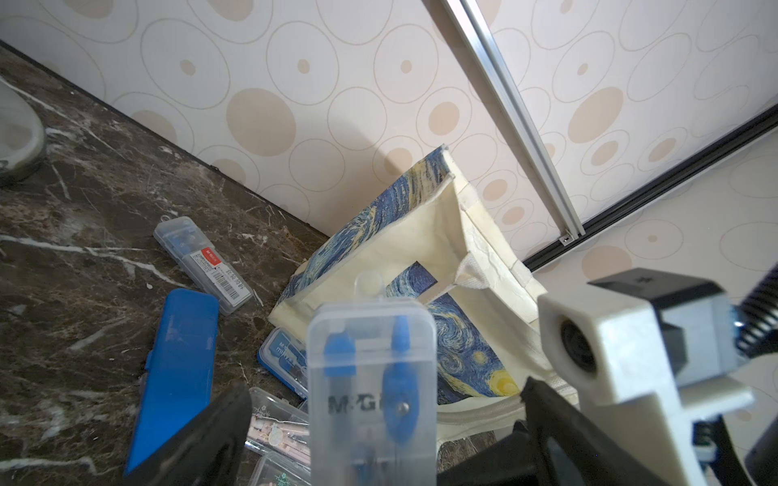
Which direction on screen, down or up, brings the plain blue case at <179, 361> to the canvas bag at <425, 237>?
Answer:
up
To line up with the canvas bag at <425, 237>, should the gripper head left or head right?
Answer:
right
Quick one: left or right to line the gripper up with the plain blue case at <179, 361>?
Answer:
left
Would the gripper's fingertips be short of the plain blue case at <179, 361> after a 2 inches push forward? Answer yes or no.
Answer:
yes
